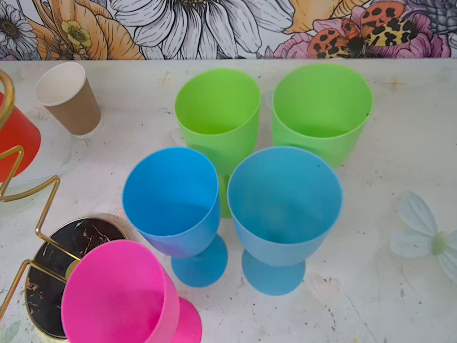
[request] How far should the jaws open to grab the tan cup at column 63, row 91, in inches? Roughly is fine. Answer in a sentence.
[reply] Edge to edge, the tan cup at column 63, row 91 spans 3 inches.
